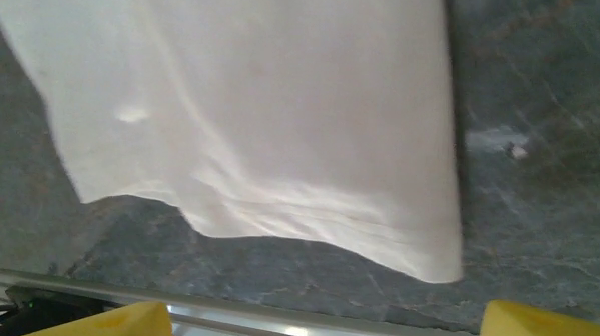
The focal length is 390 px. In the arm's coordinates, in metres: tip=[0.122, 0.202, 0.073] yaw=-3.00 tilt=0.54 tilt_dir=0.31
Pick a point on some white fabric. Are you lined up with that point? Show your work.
White fabric: at (252, 82)
Where the gripper would land: (391, 225)
Offset right in the picture ~ -0.056 m
Offset up in the picture ~ 0.036 m
Picture right, in the arm's axes = (cos(yaw), sin(yaw)) = (cos(-3.00), sin(-3.00)) = (-0.990, -0.141)
Picture up, in the arm's axes = (-sin(yaw), cos(yaw)) = (0.141, -0.990)
Move = offset right * picture right + offset up * picture up = -0.056 * (-0.990, -0.141) + 0.036 * (0.141, -0.990) = (0.061, -0.028) m
New position = tip + move = (0.122, 0.202) + (0.061, -0.028) = (0.183, 0.174) m
Length of the move = sqrt(0.061**2 + (-0.028)**2) = 0.067 m
Lined up (within 0.02 m)? 0.067 >= 0.02, so no
